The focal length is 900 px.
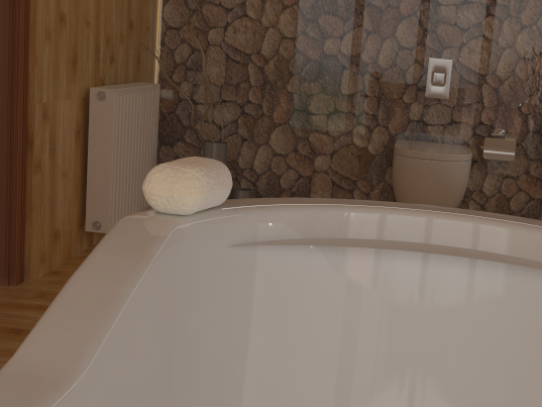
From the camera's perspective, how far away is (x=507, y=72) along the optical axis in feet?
14.5

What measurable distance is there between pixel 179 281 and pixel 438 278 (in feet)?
1.50

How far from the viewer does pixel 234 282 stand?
1.38 metres

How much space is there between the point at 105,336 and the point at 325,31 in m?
3.69

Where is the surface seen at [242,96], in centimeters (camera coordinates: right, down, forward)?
(-14, -55, 464)

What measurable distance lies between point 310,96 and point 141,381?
356 centimetres

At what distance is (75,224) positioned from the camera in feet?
12.4

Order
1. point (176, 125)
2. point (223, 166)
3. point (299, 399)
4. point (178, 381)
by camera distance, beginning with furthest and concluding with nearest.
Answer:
point (176, 125) > point (299, 399) > point (223, 166) > point (178, 381)

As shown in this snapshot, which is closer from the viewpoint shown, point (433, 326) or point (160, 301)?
point (160, 301)

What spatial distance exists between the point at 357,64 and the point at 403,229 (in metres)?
3.14

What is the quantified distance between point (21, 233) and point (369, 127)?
76.6 inches

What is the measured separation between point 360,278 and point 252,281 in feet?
0.63

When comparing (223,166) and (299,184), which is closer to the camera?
(223,166)

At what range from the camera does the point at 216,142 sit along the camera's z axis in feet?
14.4

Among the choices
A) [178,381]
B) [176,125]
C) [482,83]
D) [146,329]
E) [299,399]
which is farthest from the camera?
[176,125]

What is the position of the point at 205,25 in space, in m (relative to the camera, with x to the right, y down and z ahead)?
(-0.33, -0.90, 4.61)

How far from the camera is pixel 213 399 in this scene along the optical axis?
1.36 metres

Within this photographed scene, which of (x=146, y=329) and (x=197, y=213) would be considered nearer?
(x=146, y=329)

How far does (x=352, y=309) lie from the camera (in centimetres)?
148

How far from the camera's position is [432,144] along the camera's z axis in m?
4.39

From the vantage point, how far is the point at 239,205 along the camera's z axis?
1.41 meters

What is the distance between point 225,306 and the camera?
1370 millimetres

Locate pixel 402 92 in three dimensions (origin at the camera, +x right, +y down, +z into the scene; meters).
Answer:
(0.67, -0.56, 4.51)
